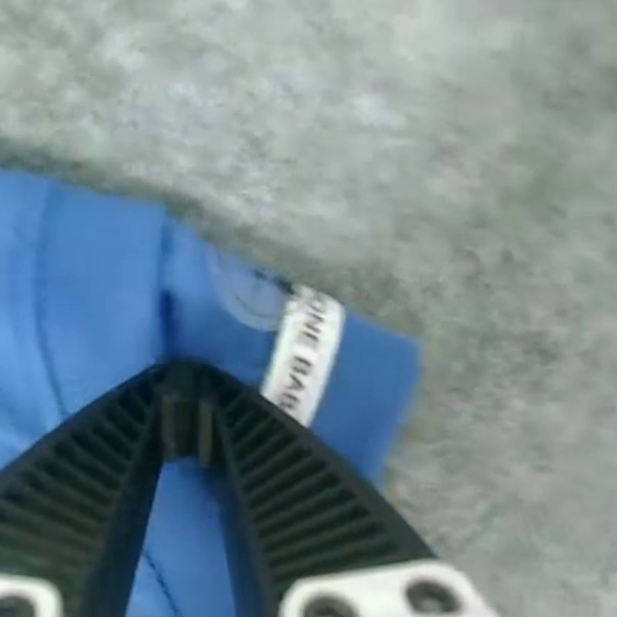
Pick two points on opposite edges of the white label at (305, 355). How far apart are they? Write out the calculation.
Real span ≈ 1.2 cm
Endpoints: (275, 347), (333, 364)
Apparent span = sqrt((333 - 275)^2 + (364 - 347)^2) = 60 px
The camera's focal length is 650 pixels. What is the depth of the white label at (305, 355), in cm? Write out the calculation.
Depth = focal length * real span / apparent span = 650 * 1.2 / 60 = 13.0 cm
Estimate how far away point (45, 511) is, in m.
0.088
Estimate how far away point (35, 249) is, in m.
0.116
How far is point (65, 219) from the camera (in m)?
0.115
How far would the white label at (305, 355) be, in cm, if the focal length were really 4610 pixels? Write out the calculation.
Depth = focal length * real span / apparent span = 4610 * 1.2 / 60 = 92.2 cm
